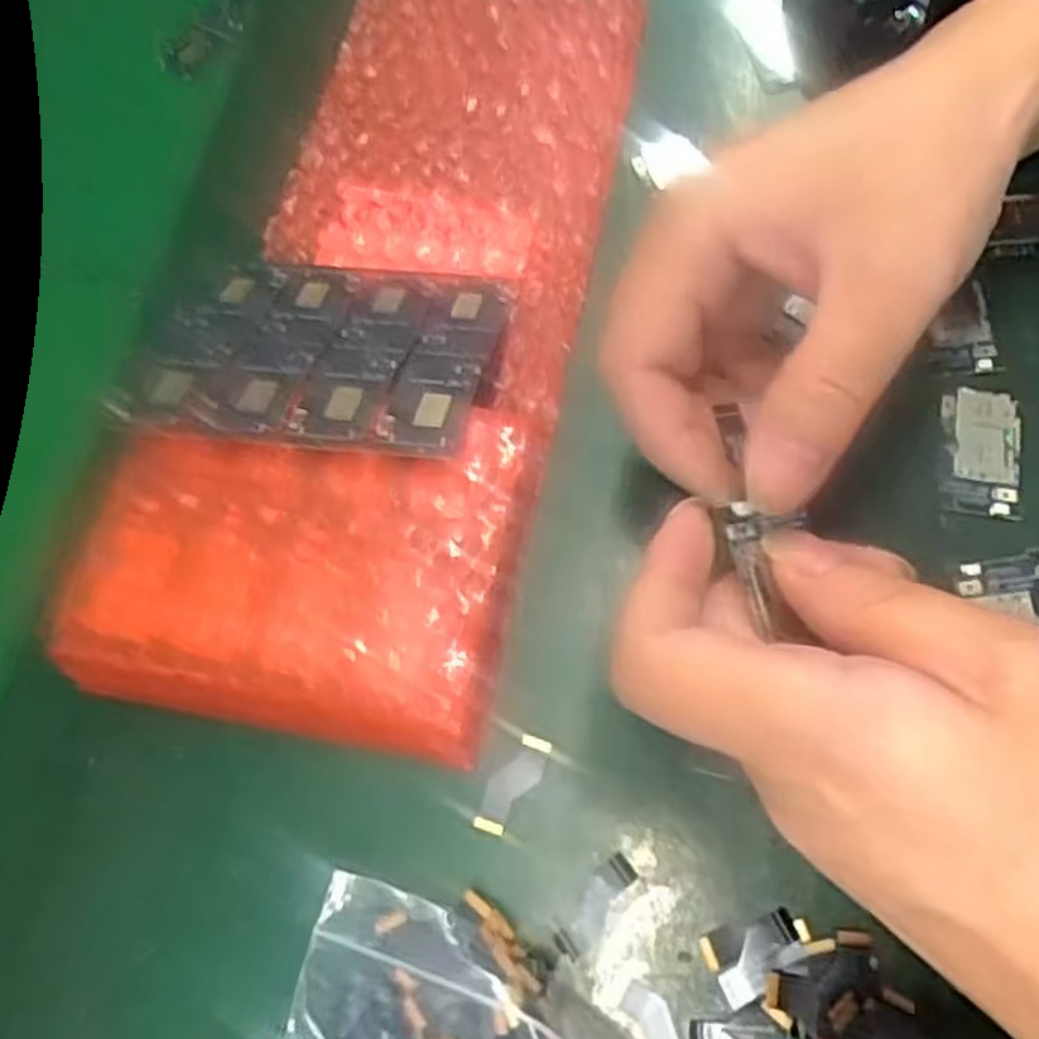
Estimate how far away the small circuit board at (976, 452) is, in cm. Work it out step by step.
Endpoints: (984, 389), (984, 517)
Actual size ≈ 3.7 cm
Size in pixels = 517 - 389 = 128 px
Focal length ≈ 900 px
Distance = focal length × actual size / size in pixels = 900 × 3.7 / 128 = 26.0 cm
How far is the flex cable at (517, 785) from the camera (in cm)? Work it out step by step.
Endpoints: (543, 740), (478, 830)
Actual size ≈ 3.0 cm
Size in pixels = √((543 - 478)² + (830 - 740)²) = 111 px
Distance = focal length × actual size / size in pixels = 900 × 3.0 / 111 = 24.3 cm
